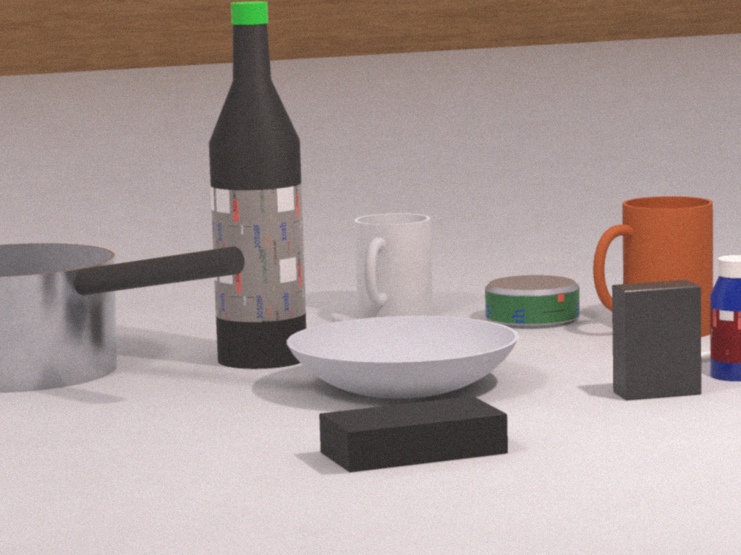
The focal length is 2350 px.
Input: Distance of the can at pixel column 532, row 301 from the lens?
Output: 2.07 m.
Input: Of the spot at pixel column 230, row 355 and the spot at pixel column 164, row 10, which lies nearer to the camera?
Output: The spot at pixel column 230, row 355.
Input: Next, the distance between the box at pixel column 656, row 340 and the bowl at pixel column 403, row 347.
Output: 0.24 m.
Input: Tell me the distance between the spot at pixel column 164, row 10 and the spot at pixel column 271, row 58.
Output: 0.26 m.
